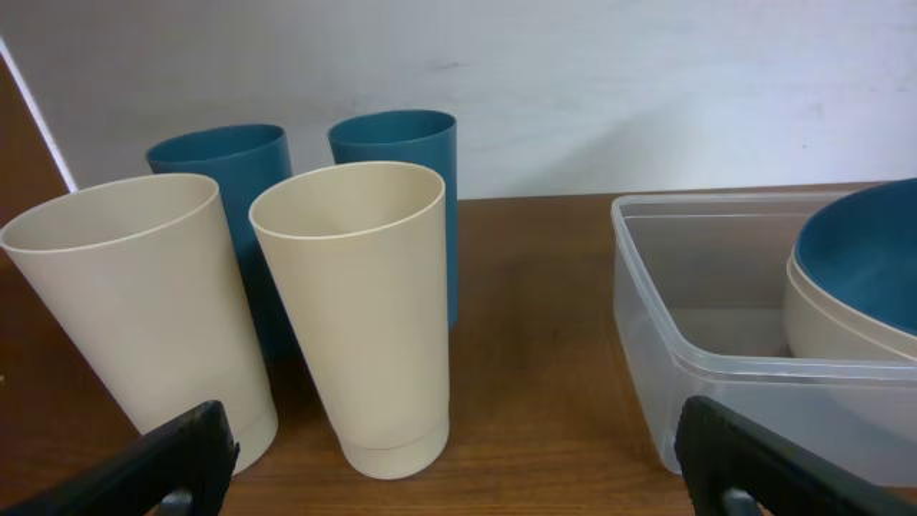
- What sign is the blue bowl at <857, 237>'s horizontal offset from centre if leftward counts as positive, positive or negative?
- negative
- Would someone who claims the container at <705, 244> lies left of the image centre be mistaken?
- yes
